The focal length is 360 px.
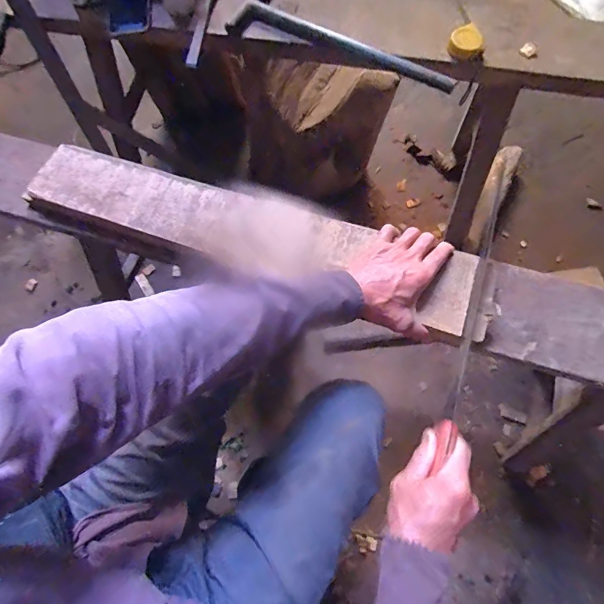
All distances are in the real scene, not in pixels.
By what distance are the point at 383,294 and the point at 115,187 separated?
16.18 inches

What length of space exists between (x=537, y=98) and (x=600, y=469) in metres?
1.05

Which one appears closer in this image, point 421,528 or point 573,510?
point 421,528

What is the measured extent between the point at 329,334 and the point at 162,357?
2.107 feet

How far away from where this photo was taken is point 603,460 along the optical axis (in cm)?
85.0

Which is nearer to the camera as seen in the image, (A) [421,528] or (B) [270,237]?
(A) [421,528]

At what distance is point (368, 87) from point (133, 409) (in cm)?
79.6

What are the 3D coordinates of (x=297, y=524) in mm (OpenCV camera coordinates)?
(-5, 255, 417)

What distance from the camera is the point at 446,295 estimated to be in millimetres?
460

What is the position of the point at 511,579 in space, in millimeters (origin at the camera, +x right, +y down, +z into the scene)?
(447, 593, 779)

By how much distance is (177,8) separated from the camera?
74.2 centimetres

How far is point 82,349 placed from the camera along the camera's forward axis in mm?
257

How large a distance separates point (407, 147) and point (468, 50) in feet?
1.79

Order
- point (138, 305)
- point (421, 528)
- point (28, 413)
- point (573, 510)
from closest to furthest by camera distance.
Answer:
point (28, 413), point (138, 305), point (421, 528), point (573, 510)

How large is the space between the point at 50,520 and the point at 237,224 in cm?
41.6

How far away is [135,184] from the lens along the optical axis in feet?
1.74

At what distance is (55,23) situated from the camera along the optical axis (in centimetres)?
74.4

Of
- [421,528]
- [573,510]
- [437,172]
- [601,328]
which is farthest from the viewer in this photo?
[437,172]

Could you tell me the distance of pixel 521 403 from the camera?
891 mm

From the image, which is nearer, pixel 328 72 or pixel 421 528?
pixel 421 528

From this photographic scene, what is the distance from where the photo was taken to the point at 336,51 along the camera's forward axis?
0.69 m

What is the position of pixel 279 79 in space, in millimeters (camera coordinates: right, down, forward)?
(-51, -510, 837)

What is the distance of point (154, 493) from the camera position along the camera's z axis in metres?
0.44
